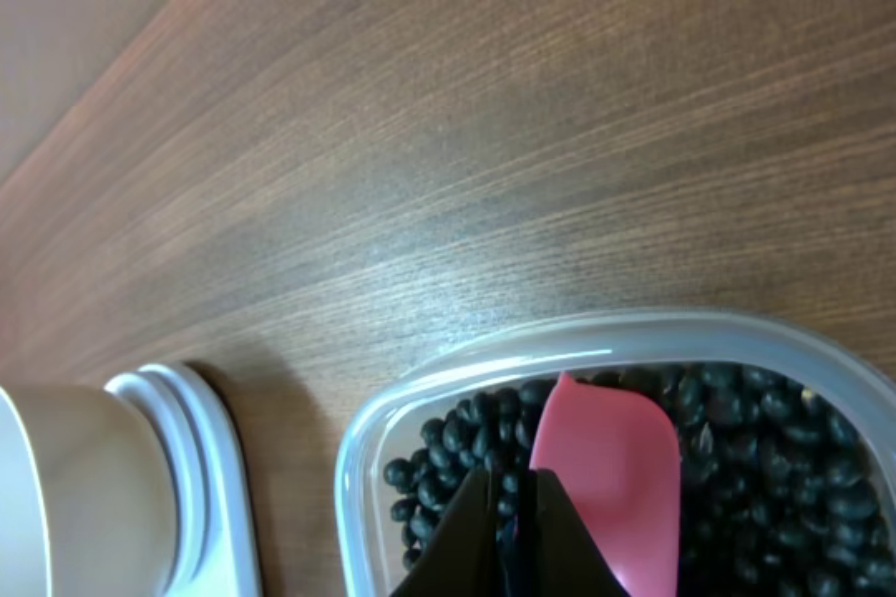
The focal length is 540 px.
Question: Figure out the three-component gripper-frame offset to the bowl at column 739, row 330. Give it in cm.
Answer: 4.7 cm right, 1.8 cm up, 2.7 cm forward

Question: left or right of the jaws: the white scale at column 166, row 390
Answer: Left

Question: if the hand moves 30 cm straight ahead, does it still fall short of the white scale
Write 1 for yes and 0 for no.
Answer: 0

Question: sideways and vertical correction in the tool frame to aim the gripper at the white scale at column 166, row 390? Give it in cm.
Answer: 21.2 cm left, 11.5 cm down

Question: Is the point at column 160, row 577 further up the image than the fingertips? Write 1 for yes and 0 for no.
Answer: 0

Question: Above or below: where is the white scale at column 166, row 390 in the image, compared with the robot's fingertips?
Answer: Above

